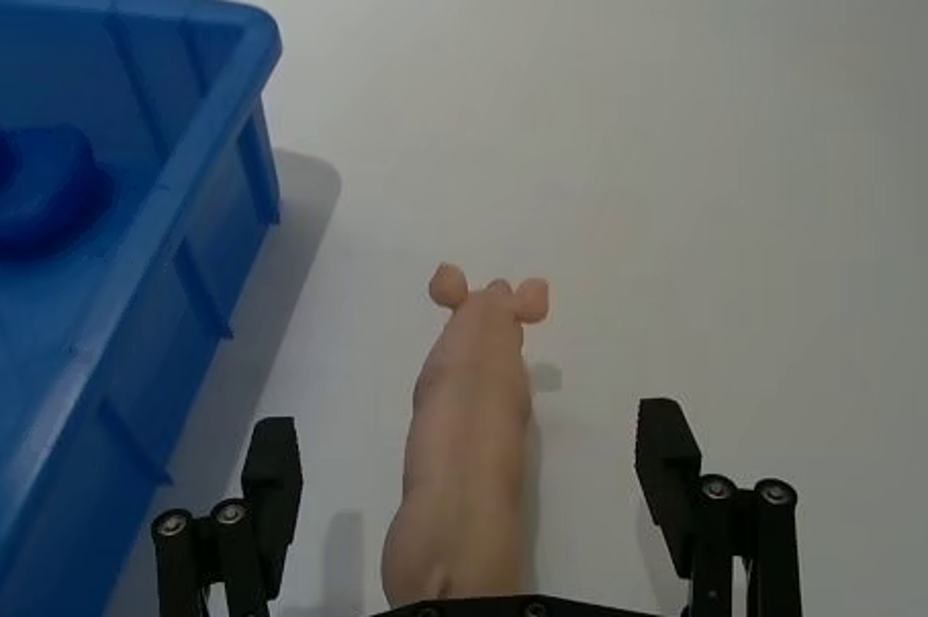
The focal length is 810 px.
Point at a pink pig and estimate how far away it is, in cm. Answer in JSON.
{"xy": [454, 544], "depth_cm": 16.3}
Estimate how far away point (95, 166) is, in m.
0.270
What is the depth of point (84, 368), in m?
0.162
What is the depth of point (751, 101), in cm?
31.6
